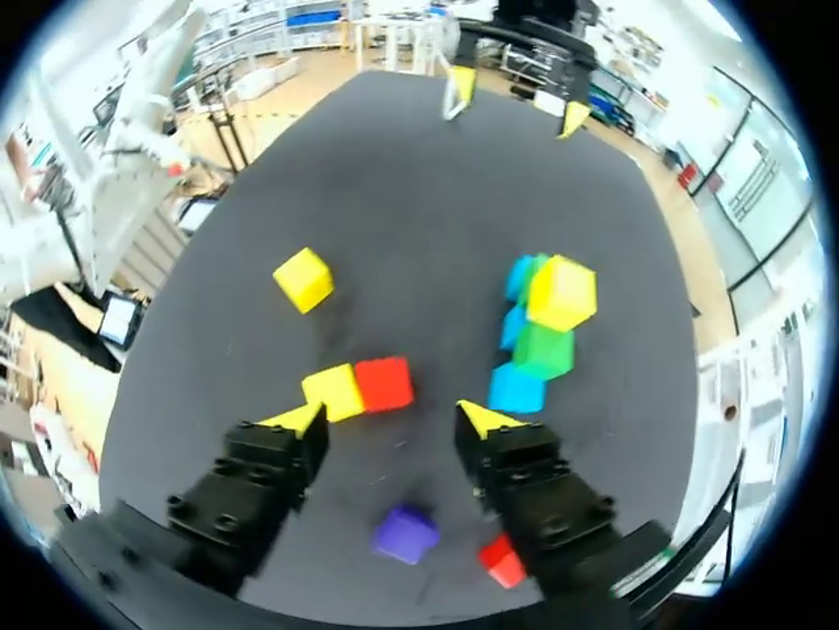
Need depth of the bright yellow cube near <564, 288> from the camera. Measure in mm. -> It's 132 millimetres away.
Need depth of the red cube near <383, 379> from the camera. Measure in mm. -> It's 164 millimetres away.
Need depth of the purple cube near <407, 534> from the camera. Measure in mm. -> It's 122 millimetres away.
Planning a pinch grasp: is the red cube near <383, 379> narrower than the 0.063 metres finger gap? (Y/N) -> Y.
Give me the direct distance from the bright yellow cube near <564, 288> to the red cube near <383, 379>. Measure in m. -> Looks like 0.118 metres.
